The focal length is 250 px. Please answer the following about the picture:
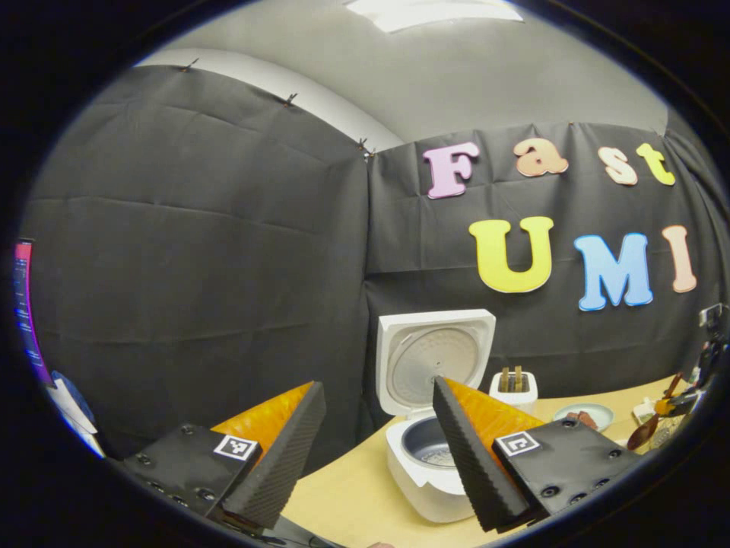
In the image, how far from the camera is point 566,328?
627 millimetres

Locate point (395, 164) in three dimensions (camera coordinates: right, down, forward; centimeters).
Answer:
(16.4, -70.4, 124.3)

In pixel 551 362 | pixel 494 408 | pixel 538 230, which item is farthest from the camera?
pixel 538 230

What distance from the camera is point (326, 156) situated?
1.071 m

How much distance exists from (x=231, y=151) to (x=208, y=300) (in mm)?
578

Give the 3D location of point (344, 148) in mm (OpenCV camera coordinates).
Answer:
(-123, -790, 1185)

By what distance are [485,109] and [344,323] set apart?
107.63 inches

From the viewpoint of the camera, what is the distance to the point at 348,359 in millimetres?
1076

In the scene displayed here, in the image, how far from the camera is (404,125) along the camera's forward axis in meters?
2.432

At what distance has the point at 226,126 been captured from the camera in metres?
0.618

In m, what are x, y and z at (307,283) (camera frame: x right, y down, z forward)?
(-0.229, 0.042, 0.946)

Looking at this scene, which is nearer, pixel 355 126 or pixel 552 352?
pixel 552 352

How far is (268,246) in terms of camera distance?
0.808 metres

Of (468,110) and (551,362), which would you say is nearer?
(551,362)

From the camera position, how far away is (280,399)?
0.113 m

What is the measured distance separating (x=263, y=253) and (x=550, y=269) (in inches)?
40.82

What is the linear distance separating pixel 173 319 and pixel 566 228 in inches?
53.36

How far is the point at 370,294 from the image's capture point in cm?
117.3

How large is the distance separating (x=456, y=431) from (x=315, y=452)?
1.167 m

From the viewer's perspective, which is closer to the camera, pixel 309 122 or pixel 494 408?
pixel 494 408

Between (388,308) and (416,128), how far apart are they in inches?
104.73

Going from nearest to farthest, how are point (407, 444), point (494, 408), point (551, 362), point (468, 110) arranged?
point (494, 408) < point (407, 444) < point (551, 362) < point (468, 110)

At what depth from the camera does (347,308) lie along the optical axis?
1118 millimetres
